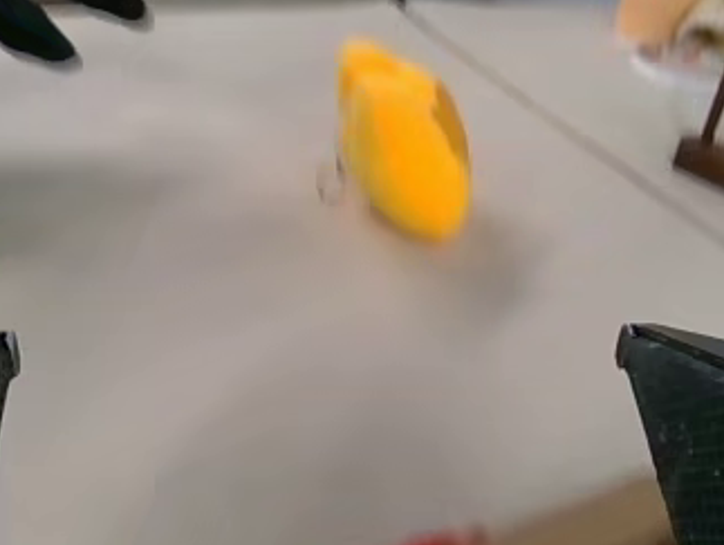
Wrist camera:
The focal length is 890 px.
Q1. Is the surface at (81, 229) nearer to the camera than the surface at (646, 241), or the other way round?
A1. surface at (81, 229)

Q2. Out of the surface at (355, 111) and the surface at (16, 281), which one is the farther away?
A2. surface at (355, 111)

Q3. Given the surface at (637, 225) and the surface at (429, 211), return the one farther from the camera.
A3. surface at (637, 225)

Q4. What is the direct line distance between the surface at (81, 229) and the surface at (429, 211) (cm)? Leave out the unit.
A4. 16.1

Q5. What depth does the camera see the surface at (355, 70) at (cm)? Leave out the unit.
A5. 43.7

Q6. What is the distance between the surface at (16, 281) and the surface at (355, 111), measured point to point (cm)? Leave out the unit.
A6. 17.4

